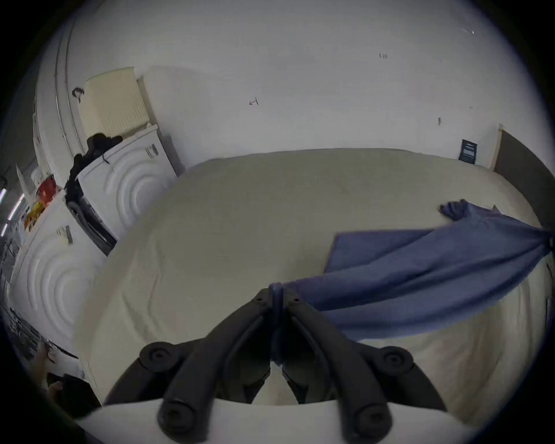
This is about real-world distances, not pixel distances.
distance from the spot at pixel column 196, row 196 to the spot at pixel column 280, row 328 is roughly 0.573 m
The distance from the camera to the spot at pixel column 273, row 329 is 0.088 m.
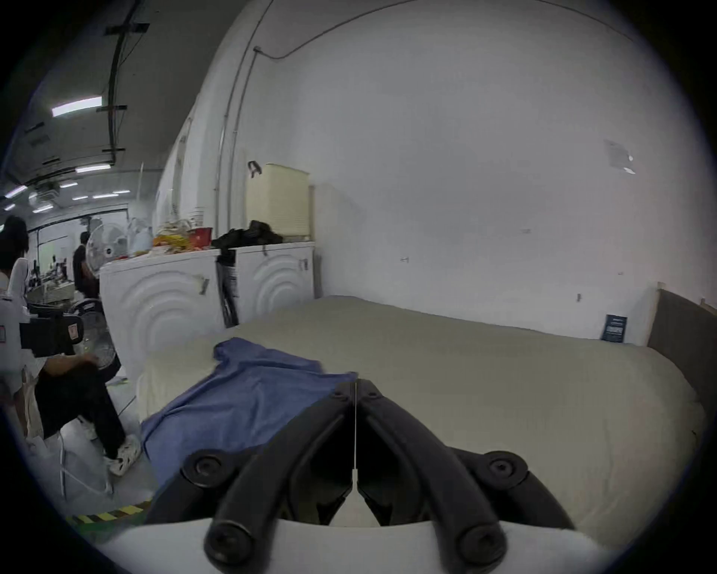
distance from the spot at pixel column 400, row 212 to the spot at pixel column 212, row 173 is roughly 1.603 m
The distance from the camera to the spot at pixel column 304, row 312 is 1.039 m.
